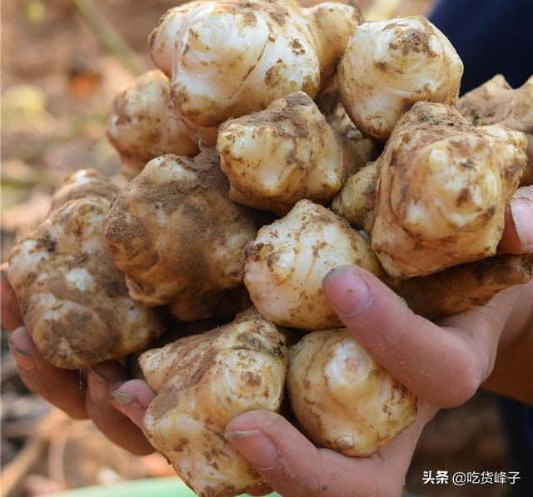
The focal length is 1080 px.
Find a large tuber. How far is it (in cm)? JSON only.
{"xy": [77, 288], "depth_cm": 39.2}
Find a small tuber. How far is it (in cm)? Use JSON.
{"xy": [179, 233], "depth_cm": 36.6}
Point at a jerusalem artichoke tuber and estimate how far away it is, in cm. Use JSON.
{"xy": [443, 190], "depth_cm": 30.7}
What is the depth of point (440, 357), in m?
0.332
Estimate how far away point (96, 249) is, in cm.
40.0
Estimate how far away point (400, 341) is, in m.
0.323
